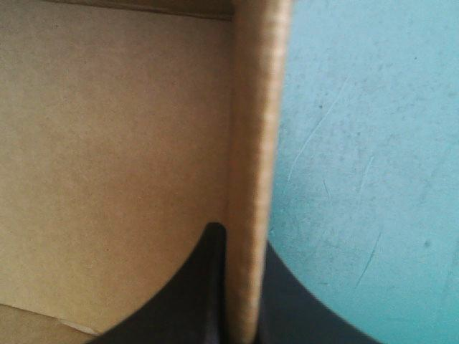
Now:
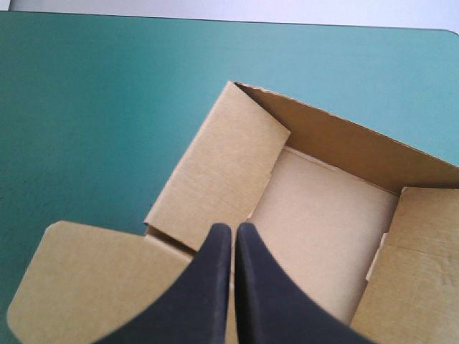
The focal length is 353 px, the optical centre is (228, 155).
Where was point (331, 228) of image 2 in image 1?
out of view
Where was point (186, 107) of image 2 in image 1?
out of view
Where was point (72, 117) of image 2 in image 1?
out of view
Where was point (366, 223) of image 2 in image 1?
out of view
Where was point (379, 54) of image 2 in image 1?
out of view
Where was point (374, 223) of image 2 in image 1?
out of view
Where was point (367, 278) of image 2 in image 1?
out of view
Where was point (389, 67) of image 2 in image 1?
out of view
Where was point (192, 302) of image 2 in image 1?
on the gripper
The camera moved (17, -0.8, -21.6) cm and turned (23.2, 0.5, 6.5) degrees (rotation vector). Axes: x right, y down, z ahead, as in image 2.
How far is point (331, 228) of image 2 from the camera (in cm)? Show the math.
Same point in image 1: out of view, so can't triangulate
Depth ≈ 43.3 cm
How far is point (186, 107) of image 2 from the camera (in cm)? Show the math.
Same point in image 1: out of view, so can't triangulate
Depth ≈ 51.5 cm
